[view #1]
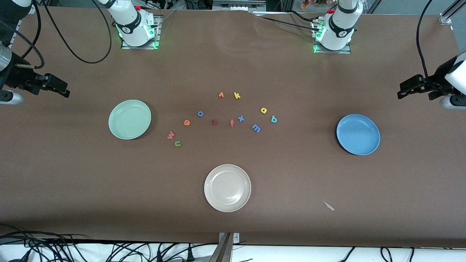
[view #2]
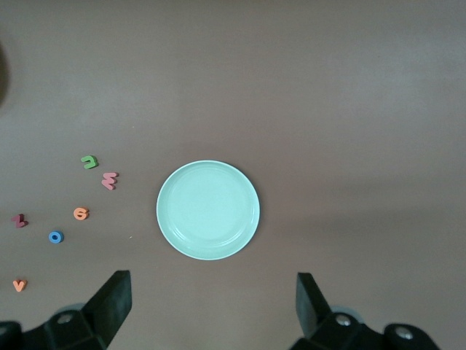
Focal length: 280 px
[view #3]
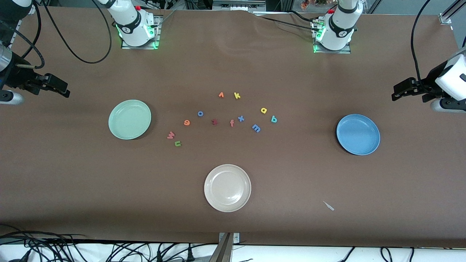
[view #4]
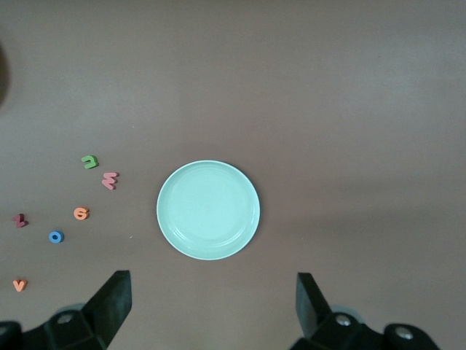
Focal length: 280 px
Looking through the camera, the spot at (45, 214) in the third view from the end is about 570 mm away.
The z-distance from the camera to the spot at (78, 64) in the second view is 522 mm.
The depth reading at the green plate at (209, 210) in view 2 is 562 mm.
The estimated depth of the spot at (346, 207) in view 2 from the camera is 561 mm.
